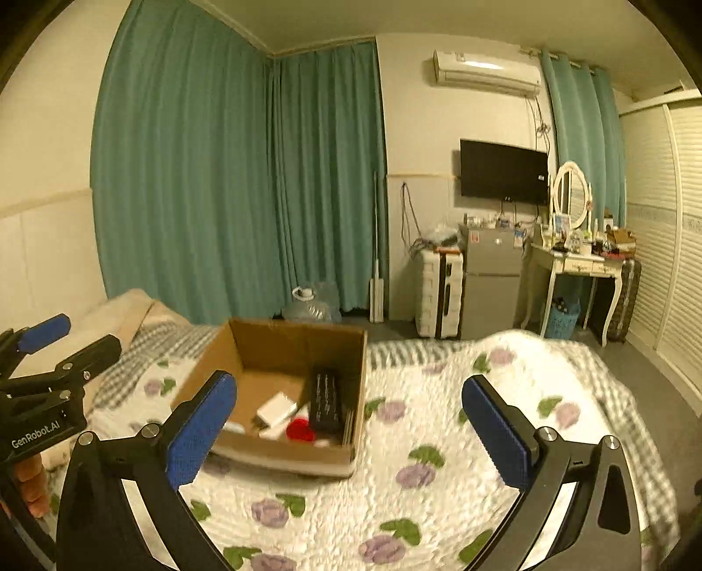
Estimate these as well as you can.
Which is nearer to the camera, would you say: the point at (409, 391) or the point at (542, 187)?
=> The point at (409, 391).
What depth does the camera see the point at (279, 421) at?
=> About 343 mm.
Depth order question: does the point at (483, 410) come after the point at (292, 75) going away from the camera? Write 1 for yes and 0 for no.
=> 0
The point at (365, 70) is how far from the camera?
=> About 1635 mm.
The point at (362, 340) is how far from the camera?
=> About 368 mm.
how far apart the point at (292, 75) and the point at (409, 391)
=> About 2521 mm.
